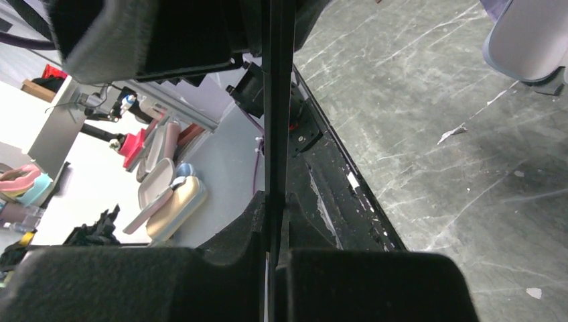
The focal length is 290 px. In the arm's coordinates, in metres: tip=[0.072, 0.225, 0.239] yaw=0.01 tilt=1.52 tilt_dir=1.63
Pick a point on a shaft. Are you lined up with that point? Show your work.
Shaft: at (278, 120)
Where the gripper would land if lowered straight down: (448, 279)
Offset right in the image ≈ 0.039 m, after correcting for the viewing angle (in raw pixels, the point is left of the landing spot)
Offset up in the image ≈ 0.002 m
Image right, in the arm's axes = (cos(yaw), sin(yaw)) = (cos(0.01), sin(0.01)) = (1.000, 0.010)
Image up, in the arm's axes = (-sin(yaw), cos(yaw)) = (-0.010, 1.000)
Move = offset right × image right + offset up × image up = 0.039 × (1.000, 0.010) + 0.002 × (-0.010, 1.000) = (0.039, 0.002) m
New position = tip + move = (0.072, 0.225) + (0.039, 0.002) = (0.111, 0.227) m
Length of the move = √(0.039² + 0.002²) = 0.039 m
Lined up (within 0.02 m)? 0.039 ≥ 0.02, so no
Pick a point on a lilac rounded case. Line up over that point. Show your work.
Lilac rounded case: at (526, 36)
Where the gripper would land if lowered straight down: (448, 279)
Offset right in the image ≈ 0.157 m
Offset up in the image ≈ 0.214 m
Image right, in the arm's axes = (cos(yaw), sin(yaw)) = (cos(0.01), sin(0.01)) = (1.000, 0.010)
Image up, in the arm's axes = (-sin(yaw), cos(yaw)) = (-0.010, 1.000)
Move = offset right × image right + offset up × image up = 0.157 × (1.000, 0.010) + 0.214 × (-0.010, 1.000) = (0.155, 0.216) m
New position = tip + move = (0.072, 0.225) + (0.155, 0.216) = (0.227, 0.441) m
Length of the move = √(0.155² + 0.216²) = 0.266 m
Lined up before moving (within 0.02 m)? 0.266 ≥ 0.02, so no
